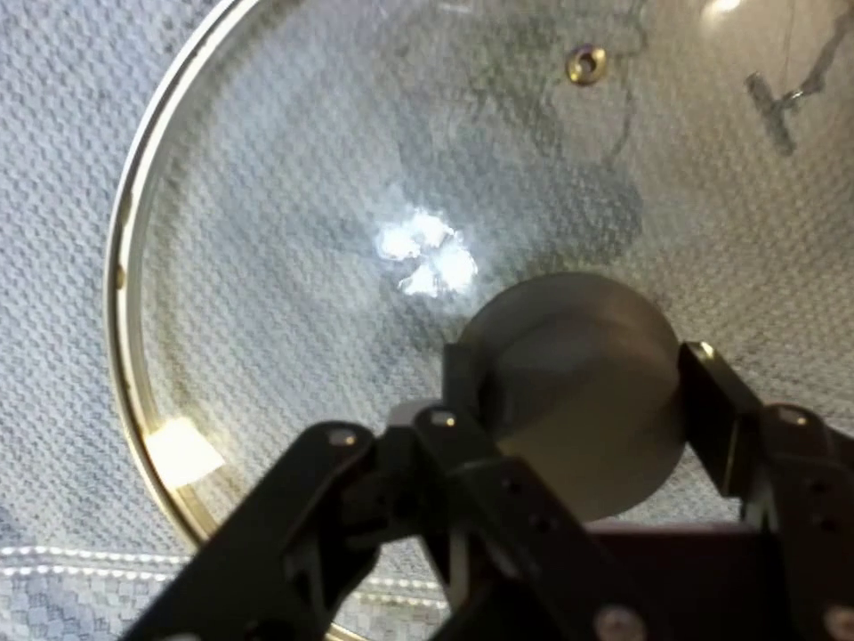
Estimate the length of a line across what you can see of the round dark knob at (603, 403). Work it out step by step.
True size ≈ 6.1 cm
Edges: (464, 329), (684, 446)
Apparent size = sqrt((684 - 464)^2 + (446 - 329)^2) = 249 px
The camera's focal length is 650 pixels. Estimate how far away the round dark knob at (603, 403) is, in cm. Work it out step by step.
Depth = focal length * true size / apparent size = 650 * 6.1 / 249 = 15.9 cm
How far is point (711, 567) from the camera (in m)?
0.09
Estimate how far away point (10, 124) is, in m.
0.20
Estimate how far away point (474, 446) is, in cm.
11.5
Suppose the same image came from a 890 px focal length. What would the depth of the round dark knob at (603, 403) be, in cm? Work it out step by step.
Depth = focal length * true size / apparent size = 890 * 6.1 / 249 = 21.8 cm
